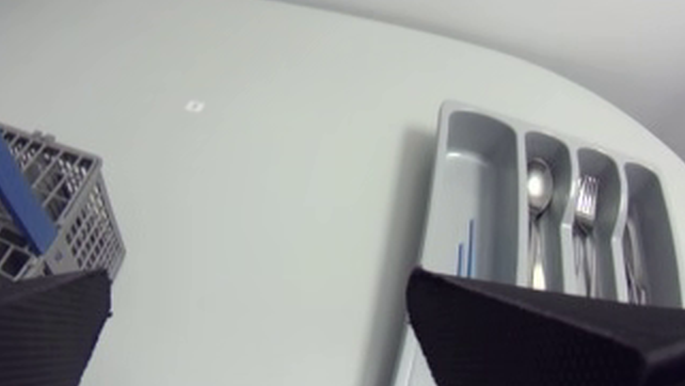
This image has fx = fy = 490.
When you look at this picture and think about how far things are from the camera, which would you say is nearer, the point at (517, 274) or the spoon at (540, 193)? The nearer one is the point at (517, 274).
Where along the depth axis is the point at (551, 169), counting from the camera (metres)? Roughly 0.498 metres from the viewpoint.
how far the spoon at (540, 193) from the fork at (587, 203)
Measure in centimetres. I'd say 6.2 centimetres.
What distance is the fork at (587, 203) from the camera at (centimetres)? Looks like 48.7 centimetres.
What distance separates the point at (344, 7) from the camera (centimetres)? 69.7 centimetres, roughly.
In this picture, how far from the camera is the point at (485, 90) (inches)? Roughly 24.2 inches from the viewpoint.
